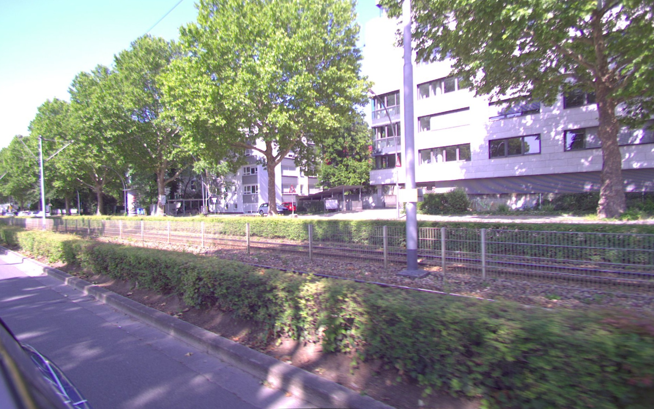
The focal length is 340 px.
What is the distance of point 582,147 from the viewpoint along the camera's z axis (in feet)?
98.9

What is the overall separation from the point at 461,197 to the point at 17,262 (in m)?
23.8

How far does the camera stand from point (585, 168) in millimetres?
25819

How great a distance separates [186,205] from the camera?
58.7m

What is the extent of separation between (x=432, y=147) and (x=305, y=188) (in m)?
28.3

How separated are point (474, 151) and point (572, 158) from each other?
7.41 meters

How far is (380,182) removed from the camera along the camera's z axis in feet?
125

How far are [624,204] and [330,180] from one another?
1582 inches

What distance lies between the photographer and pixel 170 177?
58501mm

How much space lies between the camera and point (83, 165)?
55.3 metres

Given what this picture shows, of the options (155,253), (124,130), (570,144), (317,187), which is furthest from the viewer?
(317,187)

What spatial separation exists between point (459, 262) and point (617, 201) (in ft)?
45.1

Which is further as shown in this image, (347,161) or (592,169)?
(347,161)

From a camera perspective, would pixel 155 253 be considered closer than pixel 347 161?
Yes

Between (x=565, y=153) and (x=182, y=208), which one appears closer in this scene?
(x=565, y=153)

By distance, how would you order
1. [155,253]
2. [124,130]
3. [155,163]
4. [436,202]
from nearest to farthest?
1. [155,253]
2. [436,202]
3. [124,130]
4. [155,163]

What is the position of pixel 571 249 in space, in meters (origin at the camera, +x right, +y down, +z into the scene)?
(5.59, 1.01, 7.61)

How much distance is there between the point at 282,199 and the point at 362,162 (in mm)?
14124

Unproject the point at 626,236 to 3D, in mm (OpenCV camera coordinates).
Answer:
(6294, 661, 7024)

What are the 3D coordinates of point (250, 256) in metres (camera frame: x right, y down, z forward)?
(-2.08, 1.50, 9.93)

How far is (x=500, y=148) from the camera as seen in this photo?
114 ft

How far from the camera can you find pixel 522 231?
8.25 m

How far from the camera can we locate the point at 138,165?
48508 mm
